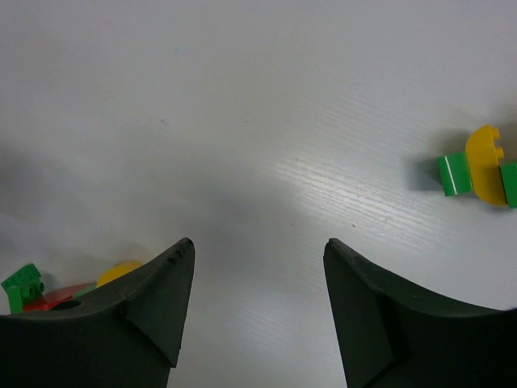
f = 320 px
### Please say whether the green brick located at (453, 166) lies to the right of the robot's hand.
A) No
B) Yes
B)

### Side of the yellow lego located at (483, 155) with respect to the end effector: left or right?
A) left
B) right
B)

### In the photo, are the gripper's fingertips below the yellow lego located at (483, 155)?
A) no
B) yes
B)

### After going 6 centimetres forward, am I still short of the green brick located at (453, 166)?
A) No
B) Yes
B)

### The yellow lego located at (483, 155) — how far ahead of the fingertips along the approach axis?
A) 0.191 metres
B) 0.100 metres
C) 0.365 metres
B)

